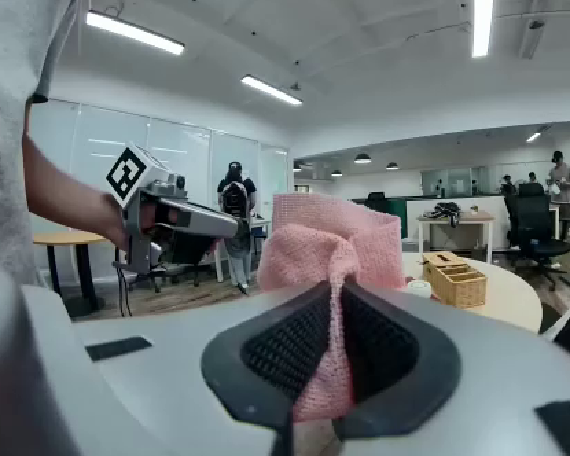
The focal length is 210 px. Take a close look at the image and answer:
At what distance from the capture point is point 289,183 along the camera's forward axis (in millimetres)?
5098

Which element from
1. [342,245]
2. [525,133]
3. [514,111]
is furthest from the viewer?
[525,133]

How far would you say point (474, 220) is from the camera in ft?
6.025

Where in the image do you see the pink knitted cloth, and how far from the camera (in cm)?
(322, 245), 12.4 cm

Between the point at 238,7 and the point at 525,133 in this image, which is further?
the point at 525,133

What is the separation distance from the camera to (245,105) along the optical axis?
403.0cm

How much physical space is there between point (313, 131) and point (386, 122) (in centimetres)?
183.7

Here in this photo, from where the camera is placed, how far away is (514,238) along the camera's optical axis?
1.706m

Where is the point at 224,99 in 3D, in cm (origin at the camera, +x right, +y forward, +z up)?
(-133.6, 370.6, 246.5)

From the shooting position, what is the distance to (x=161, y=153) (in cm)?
320.6

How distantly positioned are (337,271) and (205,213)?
184 mm

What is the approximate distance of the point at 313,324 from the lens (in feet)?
0.335

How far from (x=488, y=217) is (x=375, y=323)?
2934 mm

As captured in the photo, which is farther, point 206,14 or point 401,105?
point 401,105

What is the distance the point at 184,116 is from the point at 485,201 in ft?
17.174

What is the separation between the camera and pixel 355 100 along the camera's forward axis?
142.76 inches

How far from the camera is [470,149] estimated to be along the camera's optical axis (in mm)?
3910

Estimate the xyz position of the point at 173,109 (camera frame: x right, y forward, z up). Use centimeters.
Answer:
(-203.1, 316.0, 190.0)
